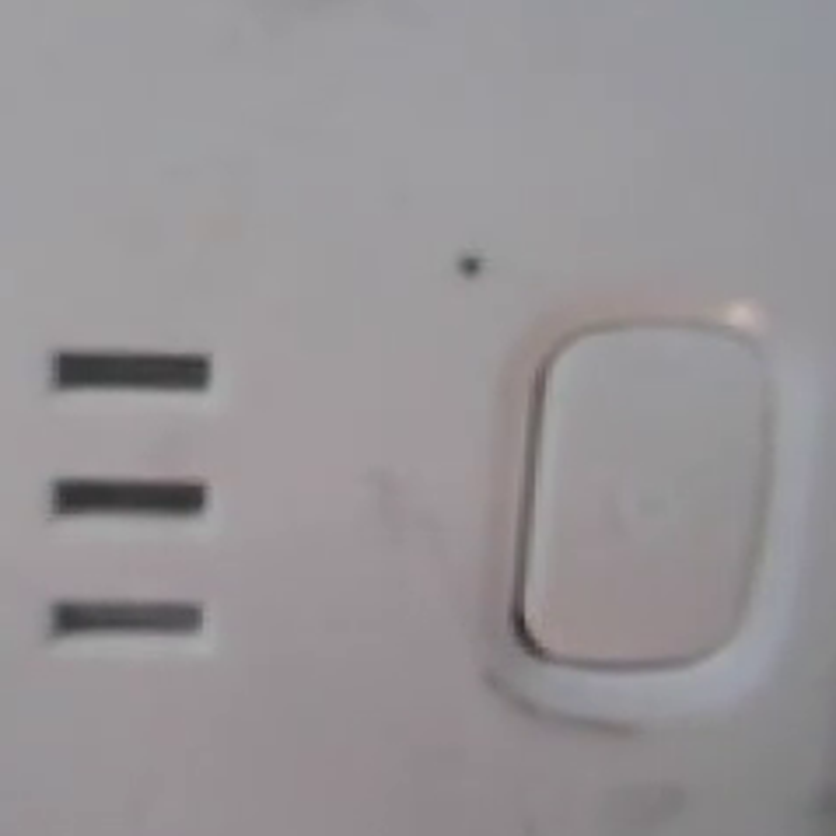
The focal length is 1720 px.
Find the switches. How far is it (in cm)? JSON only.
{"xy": [648, 508], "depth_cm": 7.7}
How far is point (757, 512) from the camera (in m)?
0.077
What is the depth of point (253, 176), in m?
0.071
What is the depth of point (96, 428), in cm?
7.5
